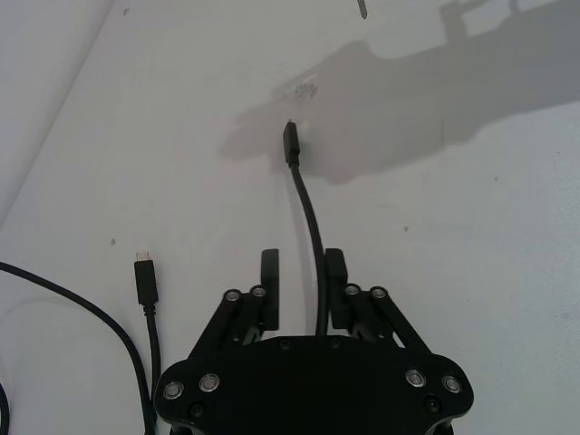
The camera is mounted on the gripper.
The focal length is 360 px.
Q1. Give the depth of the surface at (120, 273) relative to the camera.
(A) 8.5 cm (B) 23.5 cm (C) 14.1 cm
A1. (B)

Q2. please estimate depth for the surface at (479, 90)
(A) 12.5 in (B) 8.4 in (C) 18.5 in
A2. (B)

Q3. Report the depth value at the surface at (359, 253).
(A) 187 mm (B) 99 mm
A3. (A)

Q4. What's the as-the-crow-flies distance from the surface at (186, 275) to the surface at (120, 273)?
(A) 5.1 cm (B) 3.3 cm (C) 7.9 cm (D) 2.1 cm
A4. (A)

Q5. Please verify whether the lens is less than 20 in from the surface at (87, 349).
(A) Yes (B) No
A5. (A)

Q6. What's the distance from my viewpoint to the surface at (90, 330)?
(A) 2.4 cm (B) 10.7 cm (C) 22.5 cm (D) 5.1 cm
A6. (C)

